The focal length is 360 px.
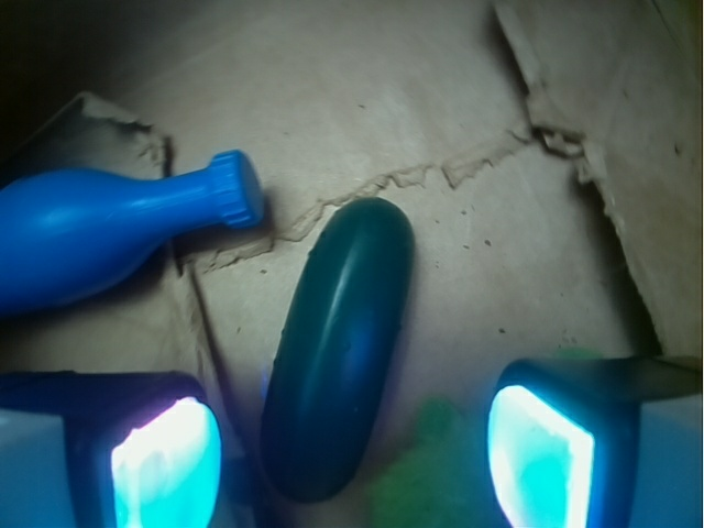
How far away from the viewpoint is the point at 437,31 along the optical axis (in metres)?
0.096

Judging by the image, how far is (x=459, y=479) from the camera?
0.089 meters

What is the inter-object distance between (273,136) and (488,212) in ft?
0.202

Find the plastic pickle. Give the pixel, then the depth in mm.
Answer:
(339, 347), 75 mm

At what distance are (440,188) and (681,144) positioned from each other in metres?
0.065

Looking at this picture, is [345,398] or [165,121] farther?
[165,121]

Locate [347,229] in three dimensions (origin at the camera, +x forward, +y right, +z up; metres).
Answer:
(0.080, 0.003, 0.009)

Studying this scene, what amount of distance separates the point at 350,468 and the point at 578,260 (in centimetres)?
7.5

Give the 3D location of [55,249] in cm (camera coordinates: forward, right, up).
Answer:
(7.9, -6.4, 0.5)

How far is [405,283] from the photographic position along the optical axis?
82 millimetres

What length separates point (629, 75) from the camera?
3.39 inches

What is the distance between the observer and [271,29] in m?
0.102

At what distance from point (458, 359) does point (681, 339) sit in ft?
0.166

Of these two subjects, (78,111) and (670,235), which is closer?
(670,235)

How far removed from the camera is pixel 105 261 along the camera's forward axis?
0.273ft

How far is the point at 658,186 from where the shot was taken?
8.3 centimetres

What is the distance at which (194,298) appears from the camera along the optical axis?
0.321ft
